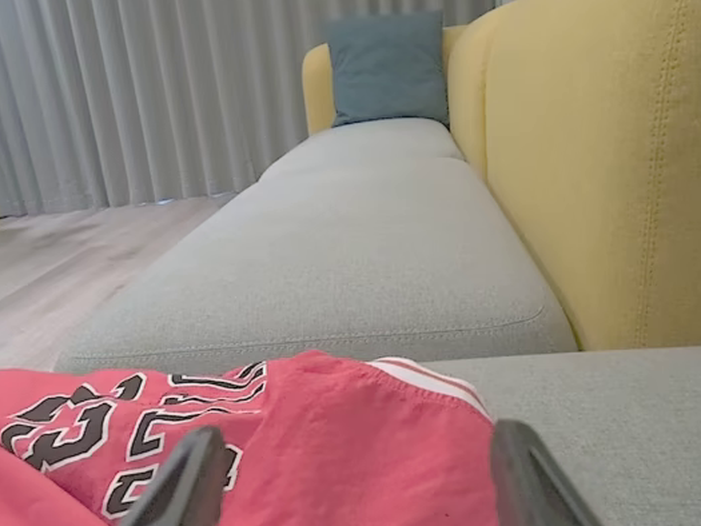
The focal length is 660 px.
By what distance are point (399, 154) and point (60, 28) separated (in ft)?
9.213

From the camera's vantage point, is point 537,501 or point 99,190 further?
point 99,190

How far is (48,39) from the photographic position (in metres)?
3.785

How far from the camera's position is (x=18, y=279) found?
2.529 m

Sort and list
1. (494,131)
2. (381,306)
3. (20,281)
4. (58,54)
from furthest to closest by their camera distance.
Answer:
(58,54), (20,281), (494,131), (381,306)

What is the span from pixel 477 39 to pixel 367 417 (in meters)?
1.714

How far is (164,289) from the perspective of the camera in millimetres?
777

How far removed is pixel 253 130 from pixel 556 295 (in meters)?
3.337

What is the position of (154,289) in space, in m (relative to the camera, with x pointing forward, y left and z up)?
(0.784, 0.232, -0.032)

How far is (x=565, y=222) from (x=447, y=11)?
3.185 m

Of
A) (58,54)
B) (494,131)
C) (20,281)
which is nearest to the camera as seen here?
(494,131)

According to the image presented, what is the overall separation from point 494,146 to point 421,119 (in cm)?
133.5

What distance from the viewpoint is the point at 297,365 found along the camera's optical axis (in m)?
0.298

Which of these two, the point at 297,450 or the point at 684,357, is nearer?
the point at 297,450

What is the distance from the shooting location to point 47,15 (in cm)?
375.3

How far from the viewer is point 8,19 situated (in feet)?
12.329

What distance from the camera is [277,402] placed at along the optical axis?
0.924ft

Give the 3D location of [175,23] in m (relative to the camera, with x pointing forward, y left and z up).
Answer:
(3.756, 0.923, 1.240)

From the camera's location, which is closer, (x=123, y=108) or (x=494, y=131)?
(x=494, y=131)

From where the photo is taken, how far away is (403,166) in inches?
57.13

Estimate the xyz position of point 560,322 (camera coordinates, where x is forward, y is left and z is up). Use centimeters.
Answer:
(67.2, -21.4, -6.1)

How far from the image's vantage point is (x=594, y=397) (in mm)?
375

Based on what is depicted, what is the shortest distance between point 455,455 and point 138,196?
3.981 m
